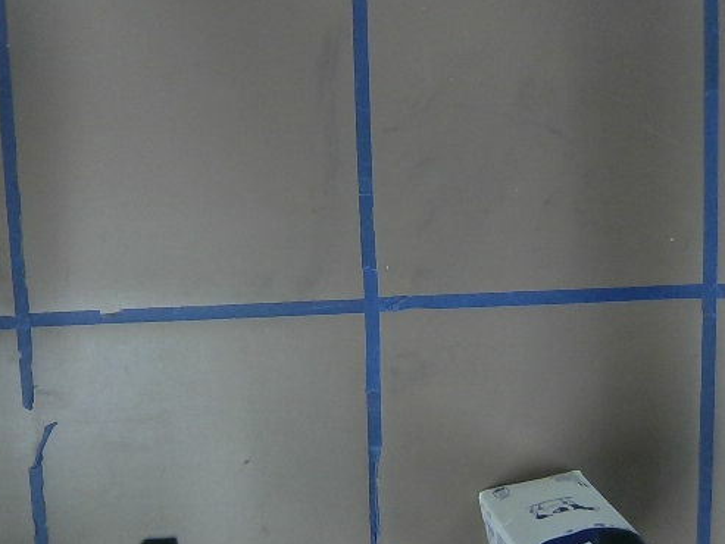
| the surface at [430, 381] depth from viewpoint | 19.1 inches |
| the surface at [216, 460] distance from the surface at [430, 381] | 6.4 inches |
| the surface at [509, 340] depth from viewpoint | 19.1 inches |
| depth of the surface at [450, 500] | 19.4 inches |
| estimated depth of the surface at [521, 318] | 19.1 inches |
